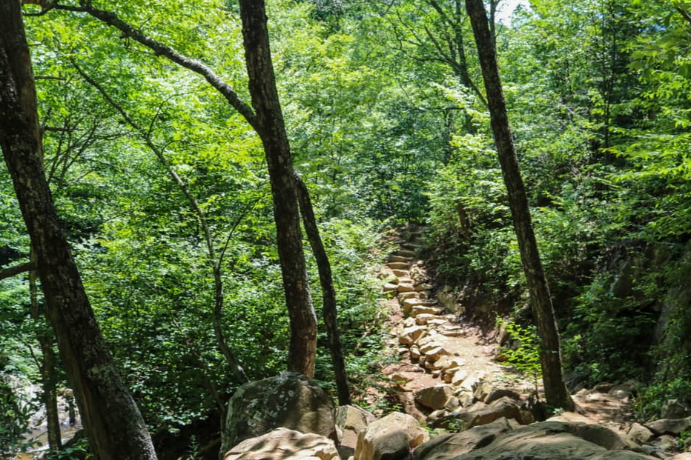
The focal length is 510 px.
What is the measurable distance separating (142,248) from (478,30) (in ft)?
19.3

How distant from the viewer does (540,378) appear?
7.77 metres

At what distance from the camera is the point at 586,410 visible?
20.1ft

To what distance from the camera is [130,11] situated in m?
8.86

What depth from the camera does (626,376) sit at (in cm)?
729

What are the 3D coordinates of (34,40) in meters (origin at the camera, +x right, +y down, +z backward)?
(-5.31, -3.24, -8.80)

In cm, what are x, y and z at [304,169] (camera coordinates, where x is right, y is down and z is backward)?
(-99, -145, -1230)

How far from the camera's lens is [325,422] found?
5492 mm

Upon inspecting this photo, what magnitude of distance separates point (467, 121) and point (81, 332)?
1447 cm

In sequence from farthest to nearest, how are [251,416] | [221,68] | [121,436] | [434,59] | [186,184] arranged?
1. [434,59]
2. [221,68]
3. [186,184]
4. [251,416]
5. [121,436]

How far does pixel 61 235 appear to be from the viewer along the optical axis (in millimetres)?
4668

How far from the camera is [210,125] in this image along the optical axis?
9493 mm

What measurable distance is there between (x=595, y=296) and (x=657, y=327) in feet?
3.54

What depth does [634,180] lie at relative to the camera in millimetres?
7923

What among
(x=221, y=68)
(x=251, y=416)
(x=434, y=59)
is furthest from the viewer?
(x=434, y=59)

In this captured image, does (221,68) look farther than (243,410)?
Yes

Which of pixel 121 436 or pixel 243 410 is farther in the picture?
pixel 243 410

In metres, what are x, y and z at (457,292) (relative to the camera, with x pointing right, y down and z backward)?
(2.80, 1.56, -12.70)

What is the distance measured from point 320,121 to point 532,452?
13.5 metres

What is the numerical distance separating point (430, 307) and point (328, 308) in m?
6.07

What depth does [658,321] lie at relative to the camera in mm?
7316

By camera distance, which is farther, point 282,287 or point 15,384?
point 15,384

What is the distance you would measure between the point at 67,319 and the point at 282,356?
4.66 metres
